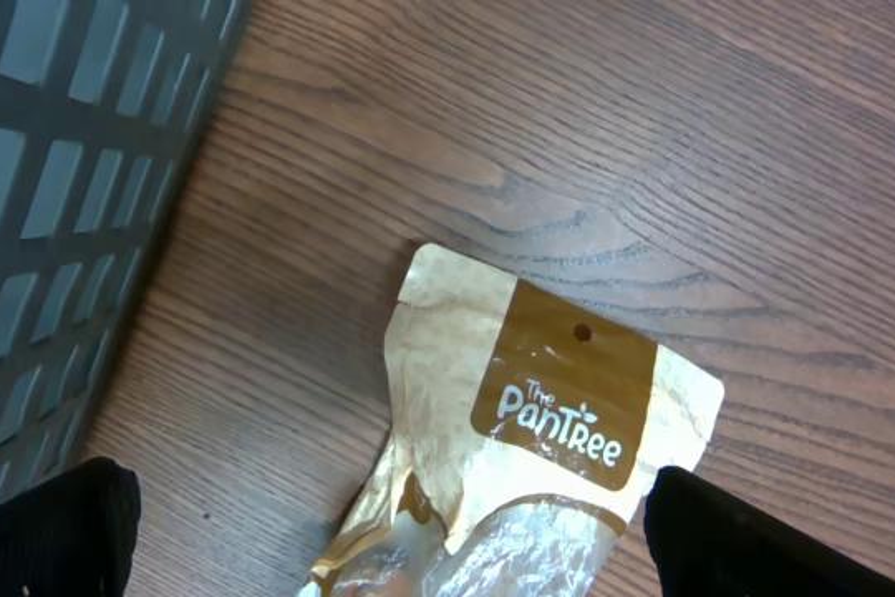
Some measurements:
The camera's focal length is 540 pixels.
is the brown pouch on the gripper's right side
Yes.
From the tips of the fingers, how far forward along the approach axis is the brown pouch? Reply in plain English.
99 millimeters or so.
